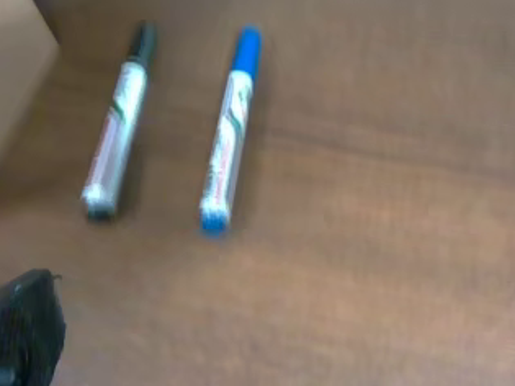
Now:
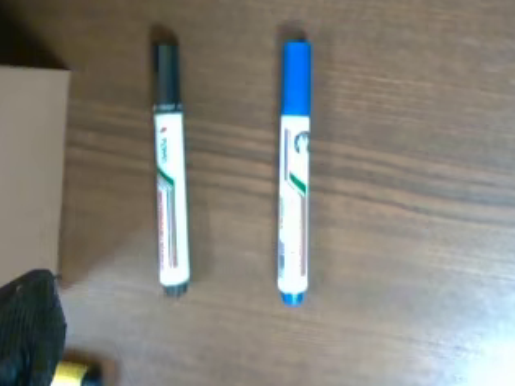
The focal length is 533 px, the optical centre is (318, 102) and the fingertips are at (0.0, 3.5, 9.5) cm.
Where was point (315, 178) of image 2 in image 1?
[250, 132]
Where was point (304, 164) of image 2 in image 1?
[243, 111]
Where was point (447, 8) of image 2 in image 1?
[362, 32]
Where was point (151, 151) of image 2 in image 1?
[110, 91]
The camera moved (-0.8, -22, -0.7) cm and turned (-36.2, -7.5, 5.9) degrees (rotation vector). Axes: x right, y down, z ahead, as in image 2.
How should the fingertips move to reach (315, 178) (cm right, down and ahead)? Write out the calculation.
In image 1: (250, 132)
Lens distortion: small
Corrected for the turn = (250, 132) rotated by (36.2, 7.5, -5.9) degrees = (301, -237)
Disparity in y = -237 − 178 = -415 px
Pixels from centre = -237 − 102 = -339 px
Depth = (focal length × move down − pixels from centre × move ahead) / disparity = (533 × (-22) − (-339) × (-0.7)) / (-415) = (-11726 − 237.3) / (-415) = -11963.3 / (-415) = 28.8 cm
Right of the camera = (x − centre x) × depth / focal length = (315 − 318) × 28.8 / 533 = -0.2 cm
Down from the camera = (y − centre y) × depth / focal length = (178 − 102) × 28.8 / 533 = 4.1 cm
From the fingertips = (right, down, depth) − fingertips = (-0.2, 4.1, 28.8) − (0.0, 3.5, 9.5) = (-0.2, 0.6, 19.3) cm
Between the fingers? no
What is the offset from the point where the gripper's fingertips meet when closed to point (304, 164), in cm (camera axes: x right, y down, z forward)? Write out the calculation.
In image 1: (243, 111)
Lens distortion: small
Corrected for the turn = (243, 111) rotated by (36.2, 7.5, -5.9) degrees = (288, -266)
Disparity in y = -266 − 164 = -430 px
Pixels from centre = -266 − 102 = -368 px
Depth = (focal length × move down − pixels from centre × move ahead) / disparity = (533 × (-22) − (-368) × (-0.7)) / (-430) = (-11726 − 257.6) / (-430) = -11983.6 / (-430) = 27.9 cm
Right of the camera = (x − centre x) × depth / focal length = (304 − 318) × 27.9 / 533 = -0.7 cm
Down from the camera = (y − centre y) × depth / focal length = (164 − 102) × 27.9 / 533 = 3.2 cm
From the fingertips = (right, down, depth) − fingertips = (-0.7, 3.2, 27.9) − (0.0, 3.5, 9.5) = (-0.7, -0.3, 18.4) cm
Between the fingers? no
